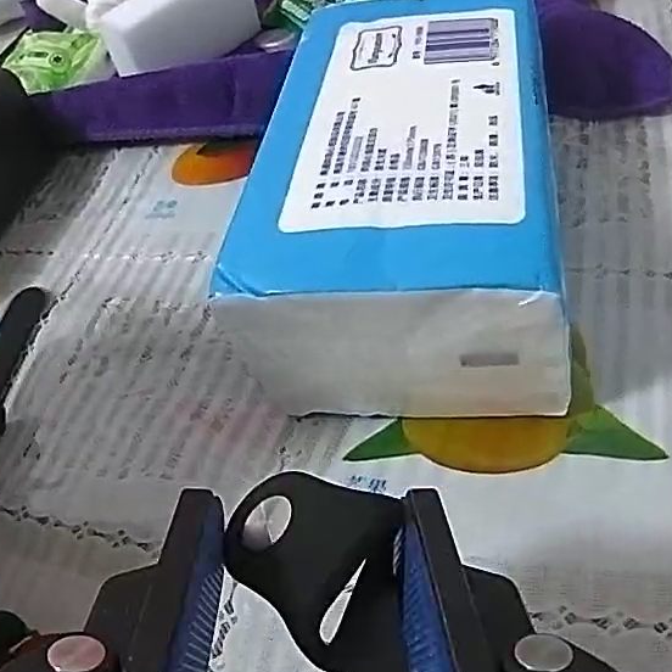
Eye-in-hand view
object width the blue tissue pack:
8.7 cm
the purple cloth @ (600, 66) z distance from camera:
28.0 cm
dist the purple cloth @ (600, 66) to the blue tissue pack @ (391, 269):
17.1 cm
